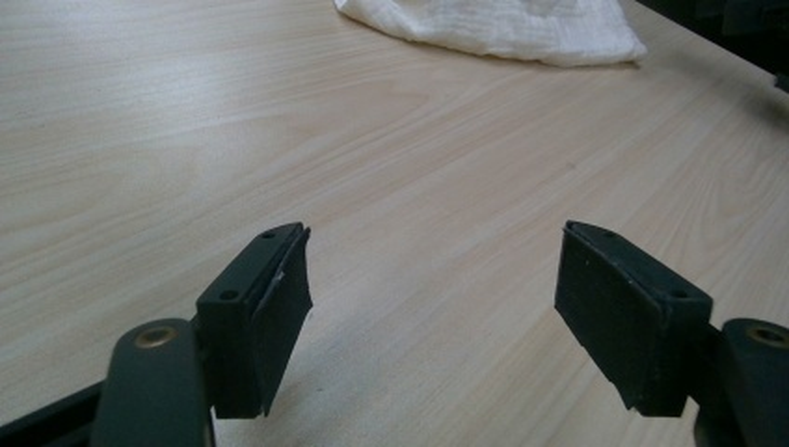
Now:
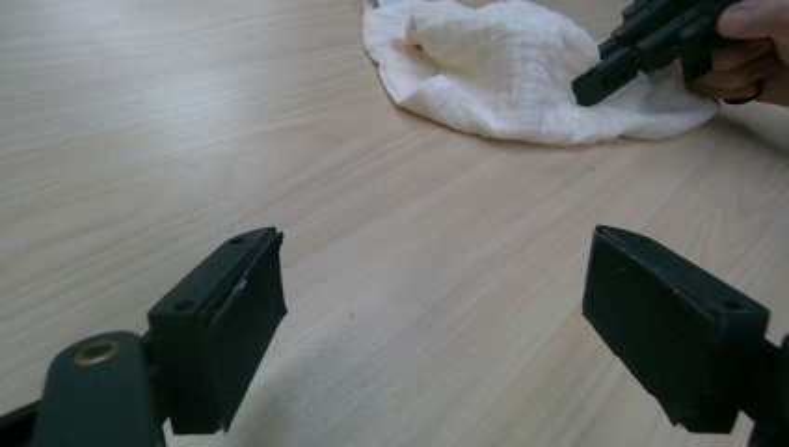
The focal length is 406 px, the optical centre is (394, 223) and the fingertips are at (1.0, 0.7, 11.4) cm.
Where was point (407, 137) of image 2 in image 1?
[383, 131]
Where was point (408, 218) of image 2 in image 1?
[379, 214]
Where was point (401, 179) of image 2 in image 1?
[374, 174]
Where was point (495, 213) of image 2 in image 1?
[470, 210]
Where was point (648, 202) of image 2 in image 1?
[629, 201]
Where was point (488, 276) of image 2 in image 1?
[459, 275]
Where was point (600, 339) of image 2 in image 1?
[569, 330]
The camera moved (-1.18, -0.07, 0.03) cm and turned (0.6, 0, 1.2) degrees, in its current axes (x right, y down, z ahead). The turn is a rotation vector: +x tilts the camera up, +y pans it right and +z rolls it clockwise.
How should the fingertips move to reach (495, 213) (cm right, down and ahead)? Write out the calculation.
In image 1: (470, 210)
Lens distortion: small
Corrected for the turn = (470, 210) rotated by (-0.6, 0, -1.2) degrees = (470, 213)
Disparity in x = 470 - 495 = -25 px
Pixels from centre = 470 - 394 = 76 px
Depth = (focal length · move right - pixels from centre · move ahead) / disparity = (406 · (-1.18) - 76 · 0.03) / (-25) = (-479.08 - 2.28) / (-25) = -481.36 / (-25) = 19.3 cm
Right of the camera = (x - centre x) · depth / focal length = (495 - 394) · 19.3 / 406 = 4.8 cm
Down from the camera = (y - centre y) · depth / focal length = (213 - 223) · 19.3 / 406 = -0.5 cm
From the fingertips = (right, down, depth) - fingertips = (4.8, -0.5, 19.3) - (1.0, 0.7, 11.4) = (3.8, -1.2, 7.9) cm
Would closing now pinch that exact spot? no
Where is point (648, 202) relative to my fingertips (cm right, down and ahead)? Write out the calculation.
In image 1: (629, 201)
Lens distortion: small
Corrected for the turn = (629, 201) rotated by (-0.6, 0, -1.2) degrees = (628, 200)
Disparity in x = 628 - 648 = -20 px
Pixels from centre = 628 - 394 = 234 px
Depth = (focal length · move right - pixels from centre · move ahead) / disparity = (406 · (-1.18) - 234 · 0.03) / (-20) = (-479.08 - 7.02) / (-20) = -486.1 / (-20) = 24.3 cm
Right of the camera ≈ 15.4 cm
Down from the camera ≈ -1.3 cm
From the fingertips = (right, down, depth) - fingertips = (15.4, -1.3, 24.3) - (1.0, 0.7, 11.4) = (14.4, -2.0, 12.9) cm
Would closing now pinch that exact spot? no
